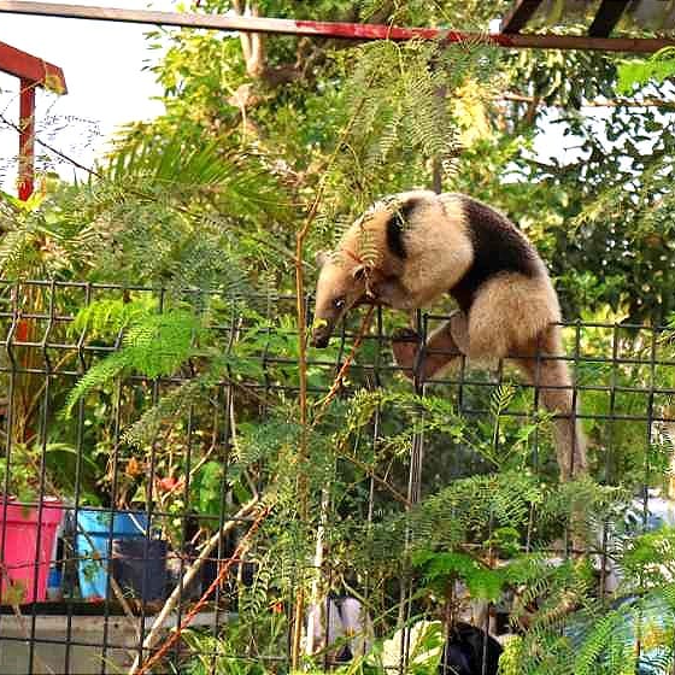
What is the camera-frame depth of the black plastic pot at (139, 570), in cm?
573.0
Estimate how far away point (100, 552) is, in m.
5.754
